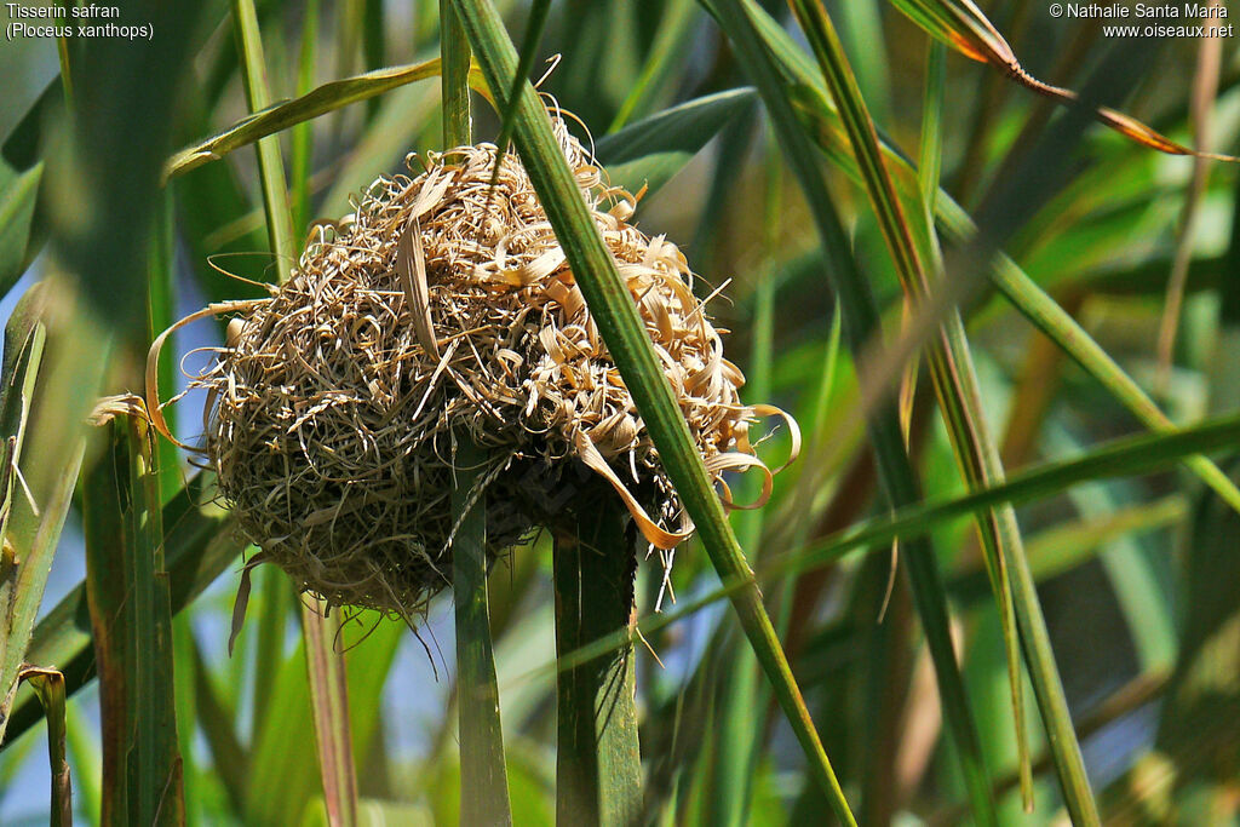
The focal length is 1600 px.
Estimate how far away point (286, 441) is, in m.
0.462
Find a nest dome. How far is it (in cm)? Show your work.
Location: (449, 373)
Edges: (211, 463), (702, 304)
Span in the image = √((702 - 211)² + (463 - 304)²) = 516 px
True span ≈ 15.0 cm
Distance = focal length · true span / span in the image = 1600 · 15.0 / 516 = 46.5 cm
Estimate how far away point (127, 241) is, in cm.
27.3
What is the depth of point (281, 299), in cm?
48.7
